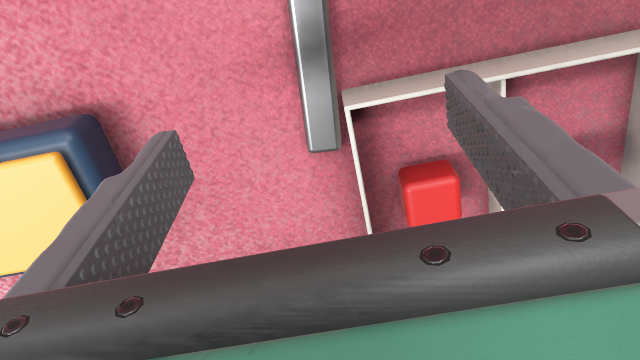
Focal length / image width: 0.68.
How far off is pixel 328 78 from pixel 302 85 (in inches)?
0.61

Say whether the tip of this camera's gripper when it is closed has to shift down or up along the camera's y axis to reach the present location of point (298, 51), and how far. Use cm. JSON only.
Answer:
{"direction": "up", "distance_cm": 5.0}

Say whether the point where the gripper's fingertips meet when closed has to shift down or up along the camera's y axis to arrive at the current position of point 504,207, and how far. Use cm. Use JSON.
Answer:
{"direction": "down", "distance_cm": 2.9}

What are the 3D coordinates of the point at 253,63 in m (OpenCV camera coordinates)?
(-0.038, -0.067, 0.255)

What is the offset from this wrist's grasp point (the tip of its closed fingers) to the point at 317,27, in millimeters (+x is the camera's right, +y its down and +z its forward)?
(2, -61, 54)

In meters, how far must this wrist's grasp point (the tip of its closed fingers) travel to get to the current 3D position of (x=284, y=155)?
0.102

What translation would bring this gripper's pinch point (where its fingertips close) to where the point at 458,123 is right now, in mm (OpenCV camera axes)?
(54, 1, -22)

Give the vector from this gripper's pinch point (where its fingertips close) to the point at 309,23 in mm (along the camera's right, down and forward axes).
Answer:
(-2, -63, 53)

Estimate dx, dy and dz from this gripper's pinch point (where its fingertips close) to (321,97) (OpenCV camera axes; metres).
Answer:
(0.004, -0.027, 0.073)

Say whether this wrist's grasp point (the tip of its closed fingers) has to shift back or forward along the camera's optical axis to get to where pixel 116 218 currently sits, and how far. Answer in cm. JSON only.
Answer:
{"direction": "back", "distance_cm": 5.6}

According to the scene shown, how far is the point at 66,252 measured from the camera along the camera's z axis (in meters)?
0.113

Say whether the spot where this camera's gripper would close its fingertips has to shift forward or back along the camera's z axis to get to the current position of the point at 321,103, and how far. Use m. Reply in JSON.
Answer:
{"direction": "forward", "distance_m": 0.075}

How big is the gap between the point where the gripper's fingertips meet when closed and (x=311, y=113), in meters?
0.080

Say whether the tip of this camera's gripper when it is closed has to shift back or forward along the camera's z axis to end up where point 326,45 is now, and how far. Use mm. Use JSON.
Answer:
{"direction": "forward", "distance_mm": 59}

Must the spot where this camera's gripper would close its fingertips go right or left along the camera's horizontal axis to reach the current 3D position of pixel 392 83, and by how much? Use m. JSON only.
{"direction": "right", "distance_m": 0.045}

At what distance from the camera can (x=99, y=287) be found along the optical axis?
80mm

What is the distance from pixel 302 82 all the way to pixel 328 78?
15 millimetres

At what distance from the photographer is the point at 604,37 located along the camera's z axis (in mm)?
248

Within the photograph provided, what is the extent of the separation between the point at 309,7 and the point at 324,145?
8.1 centimetres

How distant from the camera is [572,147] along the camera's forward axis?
0.107 meters
